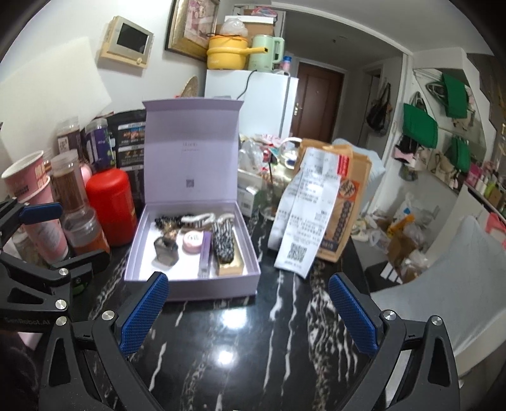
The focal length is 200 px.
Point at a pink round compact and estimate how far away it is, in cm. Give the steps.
Location: (194, 241)
Edges: (191, 254), (193, 230)
Apparent size = sqrt((193 - 191)^2 + (254 - 230)^2) = 24 px
Physical size: about 5.1 cm
Depth = focal length * physical size / apparent size = 200 * 5.1 / 24 = 42.5 cm
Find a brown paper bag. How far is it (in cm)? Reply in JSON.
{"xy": [345, 202], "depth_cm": 34.2}
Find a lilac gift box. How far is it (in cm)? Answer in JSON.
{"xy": [190, 286], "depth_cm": 28.2}
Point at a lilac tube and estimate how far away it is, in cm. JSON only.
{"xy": [206, 254], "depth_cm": 32.5}
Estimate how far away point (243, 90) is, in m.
0.896
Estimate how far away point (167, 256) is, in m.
0.352
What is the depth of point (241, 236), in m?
0.420
